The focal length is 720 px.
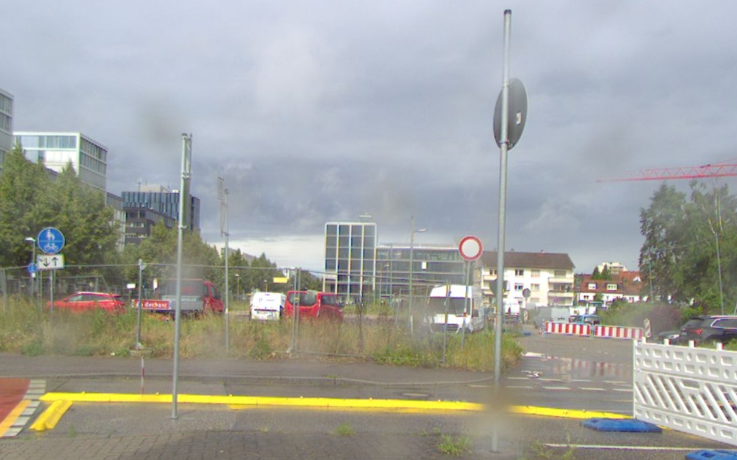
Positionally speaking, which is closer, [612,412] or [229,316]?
[612,412]

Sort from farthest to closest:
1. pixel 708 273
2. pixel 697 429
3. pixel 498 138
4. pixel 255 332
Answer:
pixel 708 273
pixel 255 332
pixel 697 429
pixel 498 138

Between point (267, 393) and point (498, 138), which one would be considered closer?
point (498, 138)

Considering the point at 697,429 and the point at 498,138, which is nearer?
the point at 498,138

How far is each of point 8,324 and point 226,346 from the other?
238 inches

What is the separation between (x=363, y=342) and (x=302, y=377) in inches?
147

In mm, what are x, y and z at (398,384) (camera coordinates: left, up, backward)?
(-684, -3460, -16542)

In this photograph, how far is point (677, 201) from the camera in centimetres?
6568

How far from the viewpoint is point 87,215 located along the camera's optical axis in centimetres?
6693

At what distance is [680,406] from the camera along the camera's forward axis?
8356 mm

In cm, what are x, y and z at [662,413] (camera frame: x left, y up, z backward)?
(-349, -212, -870)

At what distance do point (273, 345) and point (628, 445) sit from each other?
8799 mm

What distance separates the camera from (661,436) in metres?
8.54

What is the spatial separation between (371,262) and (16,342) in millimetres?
8346

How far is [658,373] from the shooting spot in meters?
8.71

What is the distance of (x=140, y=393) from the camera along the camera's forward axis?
9.43 m

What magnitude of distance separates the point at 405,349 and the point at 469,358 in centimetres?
159

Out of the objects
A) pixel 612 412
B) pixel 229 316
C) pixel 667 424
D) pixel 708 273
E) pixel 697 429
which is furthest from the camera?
pixel 708 273

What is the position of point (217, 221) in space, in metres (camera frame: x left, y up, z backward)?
(3.18, 0.15, -14.92)

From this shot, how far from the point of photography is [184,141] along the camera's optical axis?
27.8 ft

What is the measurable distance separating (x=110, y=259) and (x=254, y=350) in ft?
218

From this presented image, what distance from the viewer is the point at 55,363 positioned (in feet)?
41.8

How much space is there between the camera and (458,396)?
1028cm
